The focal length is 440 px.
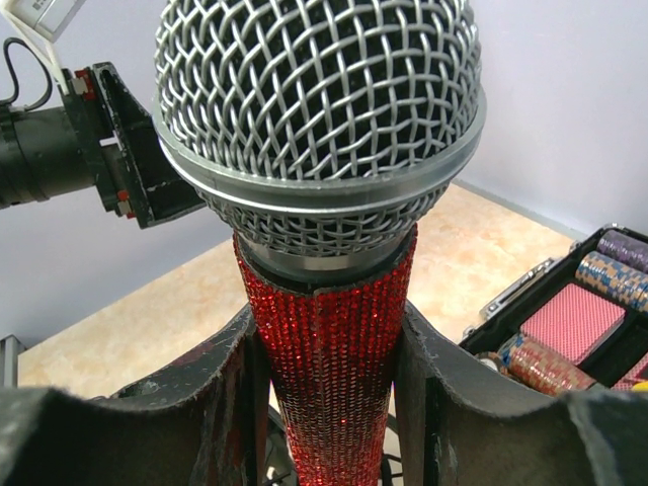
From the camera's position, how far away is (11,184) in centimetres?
28.7

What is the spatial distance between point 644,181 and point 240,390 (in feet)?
1.805

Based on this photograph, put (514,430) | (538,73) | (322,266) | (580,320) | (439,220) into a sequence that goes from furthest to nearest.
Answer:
1. (439,220)
2. (538,73)
3. (580,320)
4. (322,266)
5. (514,430)

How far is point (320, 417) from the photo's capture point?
0.120 metres

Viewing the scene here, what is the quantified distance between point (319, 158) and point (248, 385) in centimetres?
5.8

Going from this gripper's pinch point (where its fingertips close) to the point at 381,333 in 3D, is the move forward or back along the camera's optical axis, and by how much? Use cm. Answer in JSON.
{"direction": "back", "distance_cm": 5.0}

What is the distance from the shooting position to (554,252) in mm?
547

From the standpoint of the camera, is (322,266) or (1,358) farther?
(1,358)

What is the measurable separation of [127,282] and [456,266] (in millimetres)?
549

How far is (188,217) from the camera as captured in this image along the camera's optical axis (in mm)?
778

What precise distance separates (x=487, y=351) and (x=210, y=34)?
43.5cm

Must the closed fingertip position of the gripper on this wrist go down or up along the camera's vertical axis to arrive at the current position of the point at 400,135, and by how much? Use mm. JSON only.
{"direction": "up", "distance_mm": 37}

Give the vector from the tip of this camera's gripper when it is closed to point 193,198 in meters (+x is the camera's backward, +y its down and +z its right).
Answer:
(-0.161, -0.052, -0.094)

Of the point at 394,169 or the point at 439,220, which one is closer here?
the point at 394,169

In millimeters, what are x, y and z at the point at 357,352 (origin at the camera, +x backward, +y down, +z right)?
(-99, 25, 8)

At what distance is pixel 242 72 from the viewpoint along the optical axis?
0.058 m

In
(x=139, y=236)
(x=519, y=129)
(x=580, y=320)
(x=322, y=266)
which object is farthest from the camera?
(x=139, y=236)

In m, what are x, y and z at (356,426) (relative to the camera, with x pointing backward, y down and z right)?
(-0.126, 0.053, 0.010)

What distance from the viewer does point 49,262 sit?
68.9 cm

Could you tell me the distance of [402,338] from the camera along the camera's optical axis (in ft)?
0.365

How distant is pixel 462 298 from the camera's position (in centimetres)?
53.1

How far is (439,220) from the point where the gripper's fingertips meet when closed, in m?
0.540

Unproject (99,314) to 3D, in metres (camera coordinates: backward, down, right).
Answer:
(-0.695, 0.111, -0.348)

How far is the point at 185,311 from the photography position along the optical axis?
0.647 metres

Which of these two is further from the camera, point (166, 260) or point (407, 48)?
point (166, 260)

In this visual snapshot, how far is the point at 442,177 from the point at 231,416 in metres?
0.055
